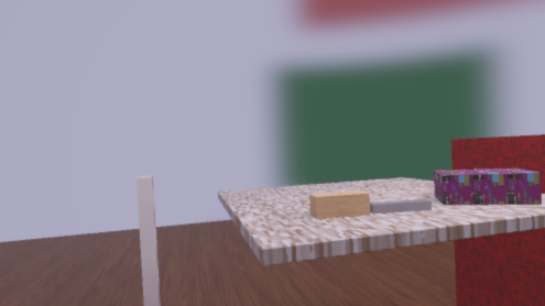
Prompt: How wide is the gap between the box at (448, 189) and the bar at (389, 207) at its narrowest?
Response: ~6.1 cm

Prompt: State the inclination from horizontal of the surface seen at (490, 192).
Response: ~90 deg

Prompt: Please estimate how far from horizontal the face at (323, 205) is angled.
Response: ~90 deg

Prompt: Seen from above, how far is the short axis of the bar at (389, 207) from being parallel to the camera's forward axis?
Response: ~1 deg

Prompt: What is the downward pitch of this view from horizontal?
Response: ~1 deg

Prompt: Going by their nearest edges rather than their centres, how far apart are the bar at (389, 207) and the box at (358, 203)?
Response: ~1.1 cm

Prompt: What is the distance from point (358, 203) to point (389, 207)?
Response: ~7.9 cm

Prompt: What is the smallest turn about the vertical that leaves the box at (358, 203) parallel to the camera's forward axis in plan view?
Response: ~82 deg

